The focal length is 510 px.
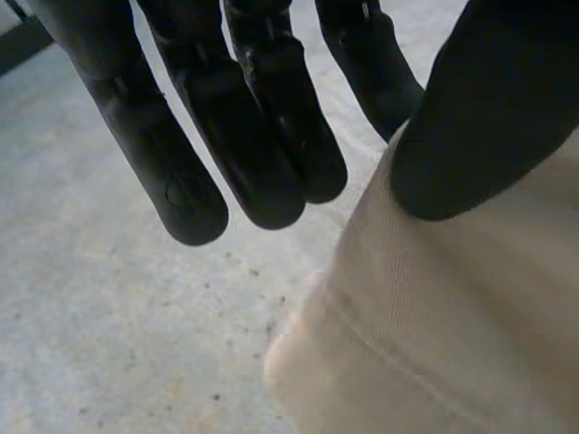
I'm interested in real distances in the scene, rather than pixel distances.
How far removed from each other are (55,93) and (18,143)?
14.8 cm

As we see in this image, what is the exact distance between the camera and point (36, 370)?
72.1 centimetres

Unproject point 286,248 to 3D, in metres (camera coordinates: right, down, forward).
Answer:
(-0.003, 0.044, 0.701)

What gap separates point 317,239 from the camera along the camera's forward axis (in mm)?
693

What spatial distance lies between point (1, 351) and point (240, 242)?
0.389m

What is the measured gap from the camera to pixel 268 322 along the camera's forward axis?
64.2cm

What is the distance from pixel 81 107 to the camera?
1096 millimetres

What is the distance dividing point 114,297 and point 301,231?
0.954 feet

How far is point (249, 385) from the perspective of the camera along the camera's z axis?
1.970 feet

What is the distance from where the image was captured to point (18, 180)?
1.009 metres

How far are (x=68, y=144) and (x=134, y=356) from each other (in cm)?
52.7

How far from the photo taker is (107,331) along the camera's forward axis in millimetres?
719

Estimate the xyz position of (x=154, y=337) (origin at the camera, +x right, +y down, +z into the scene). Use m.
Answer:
(-0.180, 0.162, 0.687)

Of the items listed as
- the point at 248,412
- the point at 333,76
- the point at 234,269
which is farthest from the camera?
the point at 333,76

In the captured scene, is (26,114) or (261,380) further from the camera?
(26,114)

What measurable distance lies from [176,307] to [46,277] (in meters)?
0.260

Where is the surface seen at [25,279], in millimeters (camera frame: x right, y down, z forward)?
(-425, 101, 838)

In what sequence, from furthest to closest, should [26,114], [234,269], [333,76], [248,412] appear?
[26,114] → [333,76] → [234,269] → [248,412]

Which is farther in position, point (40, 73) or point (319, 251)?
point (40, 73)

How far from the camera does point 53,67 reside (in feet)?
4.053

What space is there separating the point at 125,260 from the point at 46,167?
0.344m

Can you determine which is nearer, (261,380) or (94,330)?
(261,380)

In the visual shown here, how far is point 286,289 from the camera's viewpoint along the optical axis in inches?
26.06
